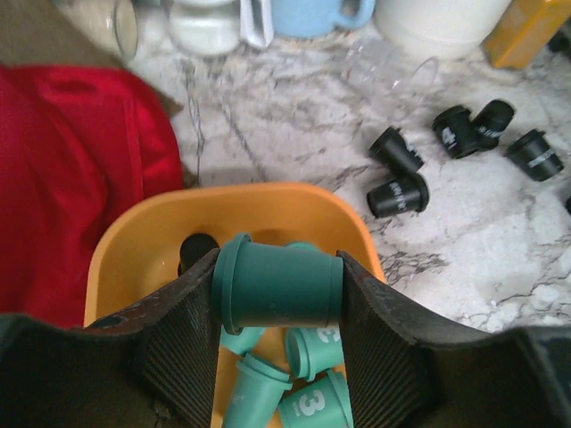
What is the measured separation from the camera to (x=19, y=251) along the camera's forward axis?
0.220 meters

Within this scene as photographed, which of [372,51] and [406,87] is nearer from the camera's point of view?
[372,51]

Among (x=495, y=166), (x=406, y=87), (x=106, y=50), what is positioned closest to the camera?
(x=106, y=50)

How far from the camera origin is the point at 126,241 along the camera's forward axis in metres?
0.210

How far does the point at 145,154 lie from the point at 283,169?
0.375 ft

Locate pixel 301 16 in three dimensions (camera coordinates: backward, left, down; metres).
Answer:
(-0.352, -0.016, -0.202)

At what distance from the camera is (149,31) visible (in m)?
0.369

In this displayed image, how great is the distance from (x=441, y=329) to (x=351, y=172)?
0.254 meters

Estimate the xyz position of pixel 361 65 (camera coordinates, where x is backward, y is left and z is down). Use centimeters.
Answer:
(-34.3, -7.5, -14.8)

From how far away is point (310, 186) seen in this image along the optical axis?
0.738 feet

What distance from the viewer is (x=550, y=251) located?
29.8 cm

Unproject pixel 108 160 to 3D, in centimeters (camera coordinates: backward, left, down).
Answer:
(-27.1, 13.8, -4.3)

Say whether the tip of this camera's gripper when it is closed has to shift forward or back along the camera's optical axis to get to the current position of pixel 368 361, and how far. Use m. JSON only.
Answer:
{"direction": "back", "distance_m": 0.066}

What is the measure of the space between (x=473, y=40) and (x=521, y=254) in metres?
0.237

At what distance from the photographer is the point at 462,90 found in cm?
37.7

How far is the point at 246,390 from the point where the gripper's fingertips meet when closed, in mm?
95

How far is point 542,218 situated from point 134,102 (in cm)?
36.8

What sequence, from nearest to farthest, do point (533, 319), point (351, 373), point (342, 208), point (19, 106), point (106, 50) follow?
point (351, 373) → point (342, 208) → point (19, 106) → point (533, 319) → point (106, 50)

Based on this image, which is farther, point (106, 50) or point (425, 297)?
point (106, 50)

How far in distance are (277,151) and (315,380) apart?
0.191 m

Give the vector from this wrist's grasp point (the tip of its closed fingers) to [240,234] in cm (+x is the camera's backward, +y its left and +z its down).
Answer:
(1.7, 1.1, -1.1)

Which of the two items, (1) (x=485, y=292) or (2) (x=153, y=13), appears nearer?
(1) (x=485, y=292)

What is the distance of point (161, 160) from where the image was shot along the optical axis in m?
0.284

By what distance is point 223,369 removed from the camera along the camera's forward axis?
0.232 meters

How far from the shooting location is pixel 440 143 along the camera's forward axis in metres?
0.340

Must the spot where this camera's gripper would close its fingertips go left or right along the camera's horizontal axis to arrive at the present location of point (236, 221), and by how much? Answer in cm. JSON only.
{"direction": "left", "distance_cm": 2.8}

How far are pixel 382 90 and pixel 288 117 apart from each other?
0.108m
